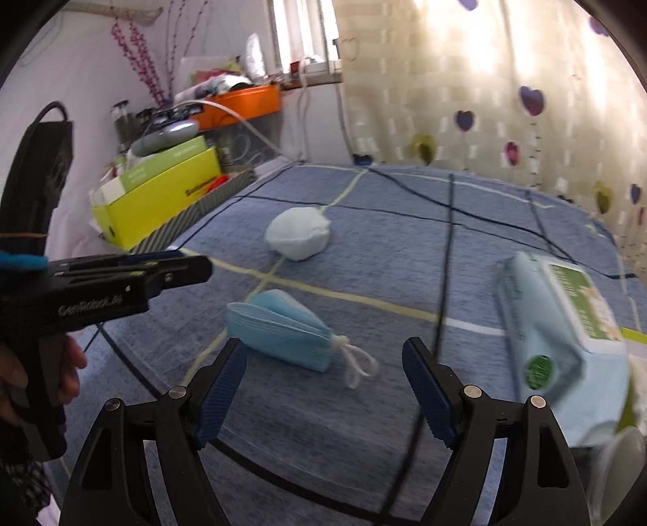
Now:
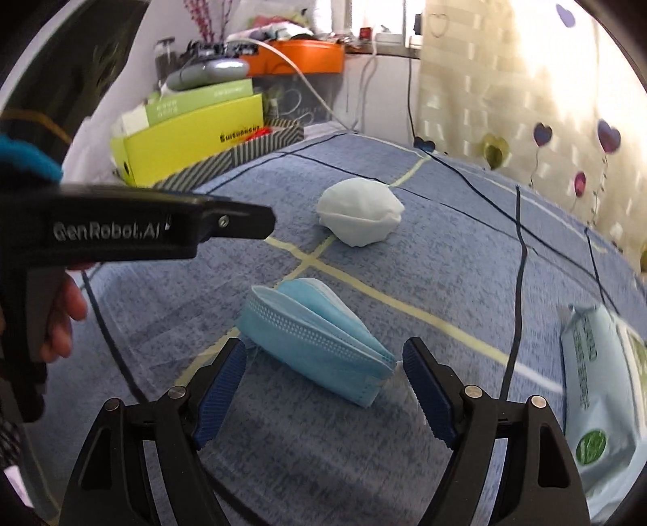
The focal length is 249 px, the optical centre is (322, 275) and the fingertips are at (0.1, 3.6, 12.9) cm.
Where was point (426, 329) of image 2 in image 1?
[358, 307]
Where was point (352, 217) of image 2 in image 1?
[290, 239]
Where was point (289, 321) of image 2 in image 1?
[257, 322]
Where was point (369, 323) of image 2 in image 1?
[314, 311]
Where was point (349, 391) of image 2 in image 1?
[305, 361]
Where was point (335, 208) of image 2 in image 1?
[279, 235]
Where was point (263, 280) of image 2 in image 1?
[236, 298]
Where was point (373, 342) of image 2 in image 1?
[318, 324]
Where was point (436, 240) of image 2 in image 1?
[366, 241]
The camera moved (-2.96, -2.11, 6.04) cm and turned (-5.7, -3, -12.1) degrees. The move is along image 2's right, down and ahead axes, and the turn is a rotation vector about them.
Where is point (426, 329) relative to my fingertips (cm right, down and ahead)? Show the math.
In image 1: (358, 307)
Lens distortion: too large to triangulate
Depth ≈ 14.8 cm
Right of the camera ≈ 6.7 cm
Down from the camera ≈ 3.5 cm
From the fingertips = (right, down, depth) - fingertips = (6.7, 3.5, 14.8) - (0.1, 3.6, 12.9) = (6.6, -0.1, 1.9) cm
Is that point where the fingertips would close? no
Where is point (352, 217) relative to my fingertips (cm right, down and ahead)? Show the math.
In image 1: (290, 239)
Lens distortion: small
Corrected for the turn = (290, 239) rotated by (5.7, 3, 12.1) degrees = (314, 209)
Parallax in x = 314 - 352 = -38 px
Pixels from centre = 314 - 322 = -8 px
Depth = (focal length · move right - pixels from centre · move ahead) / parallax = (249 · (-2.96) - (-8) · 6.04) / (-38) = (-737.04 - (-48.32)) / (-38) = -688.72 / (-38) = 18.1 cm
Right of the camera = (x - centre x) · depth / focal length = (352 - 322) · 18.1 / 249 = 2.2 cm
Down from the camera = (y - centre y) · depth / focal length = (217 - 275) · 18.1 / 249 = -4.2 cm
From the fingertips = (right, down, depth) - fingertips = (2.2, -4.2, 18.1) - (0.1, 3.6, 12.9) = (2.1, -7.8, 5.2) cm
Is that point where the fingertips would close? no
